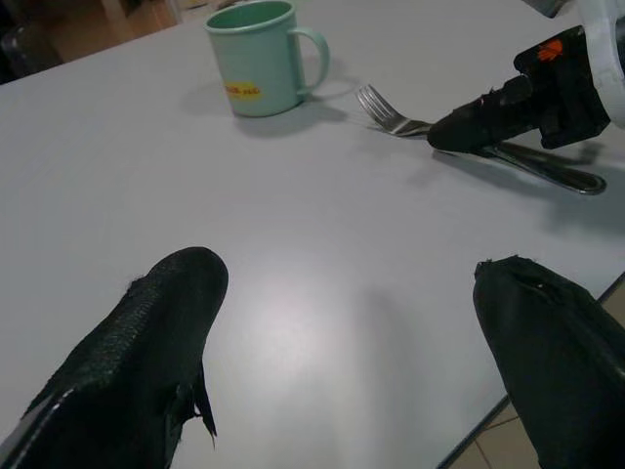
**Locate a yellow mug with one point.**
not visible

